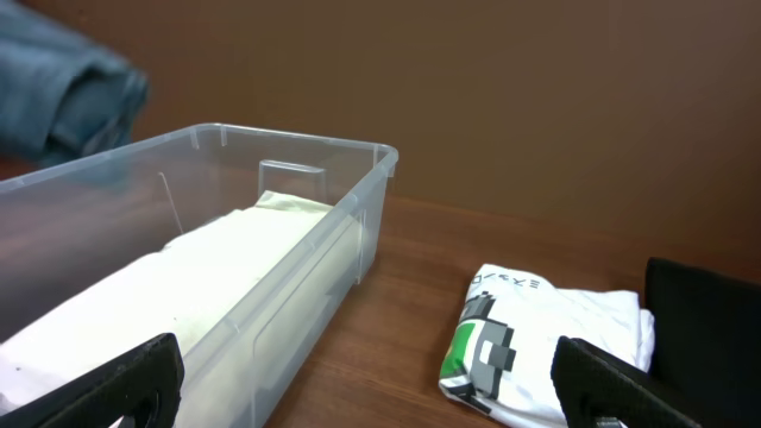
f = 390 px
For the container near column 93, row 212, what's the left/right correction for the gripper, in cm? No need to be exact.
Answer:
28 centimetres to the left.
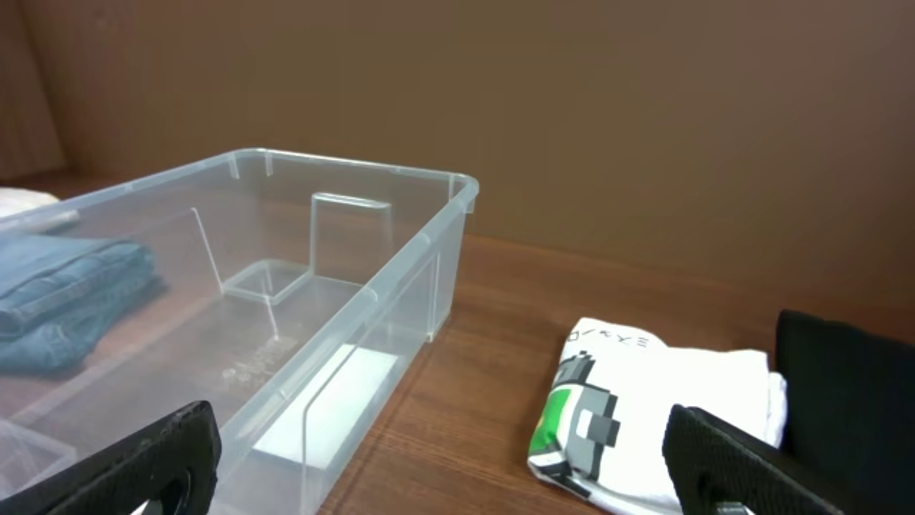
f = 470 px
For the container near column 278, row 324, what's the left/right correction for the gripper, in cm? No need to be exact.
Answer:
17 centimetres to the left.
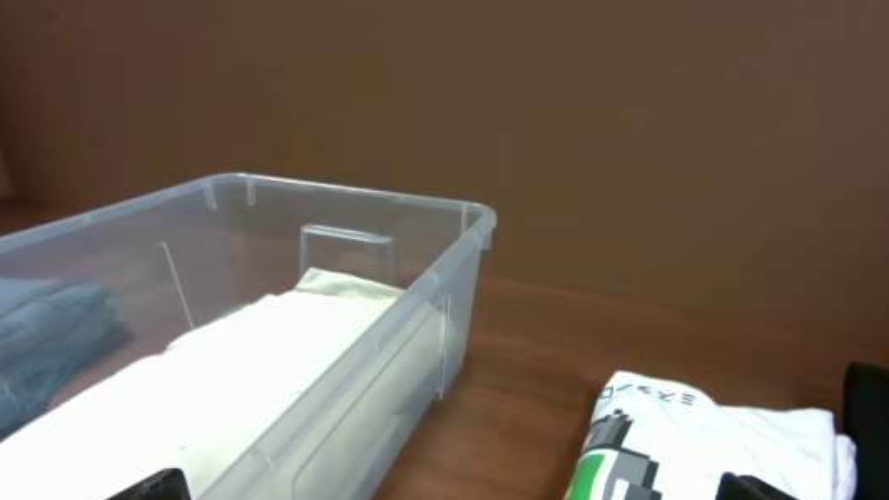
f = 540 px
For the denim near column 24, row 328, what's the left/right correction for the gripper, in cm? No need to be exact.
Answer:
29 centimetres to the left.
